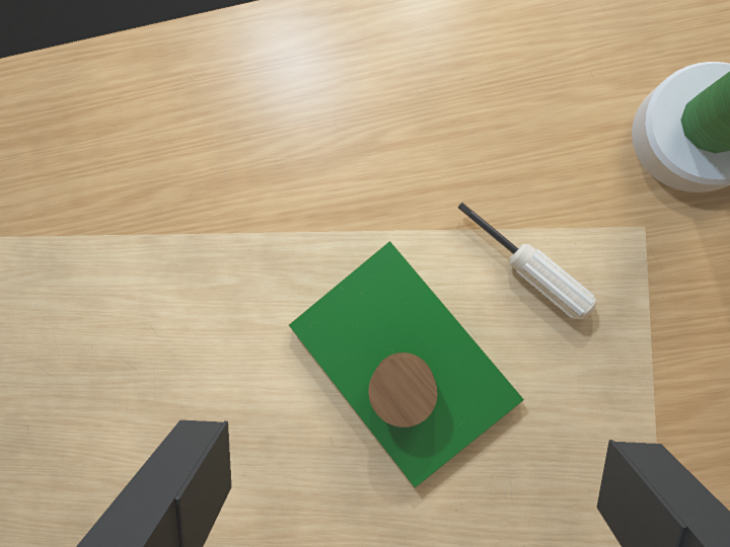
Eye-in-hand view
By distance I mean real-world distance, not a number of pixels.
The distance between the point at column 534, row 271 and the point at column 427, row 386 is 11.2 cm.
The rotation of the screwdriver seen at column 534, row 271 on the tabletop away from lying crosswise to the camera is 42°.
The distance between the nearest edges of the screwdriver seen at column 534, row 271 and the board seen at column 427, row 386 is 5.5 cm.
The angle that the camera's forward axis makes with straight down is 8°.
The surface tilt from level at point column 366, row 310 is 0°.
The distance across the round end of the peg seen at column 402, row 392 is 4.5 cm.
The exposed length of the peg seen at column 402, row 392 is 3.1 cm.
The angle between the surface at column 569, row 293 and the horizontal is 7°.
